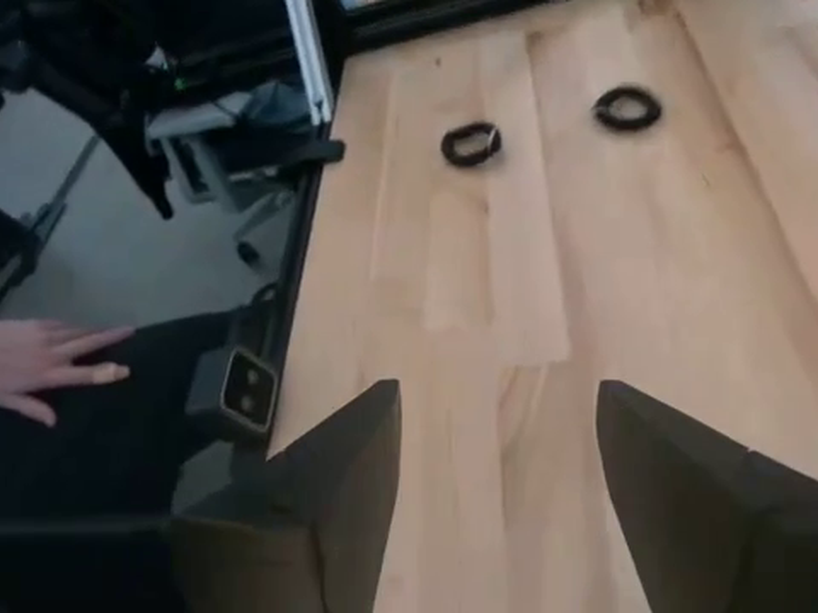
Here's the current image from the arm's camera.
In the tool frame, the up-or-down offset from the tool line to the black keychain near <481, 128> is 0.04m up.
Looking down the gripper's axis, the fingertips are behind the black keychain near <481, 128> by 0.38m.
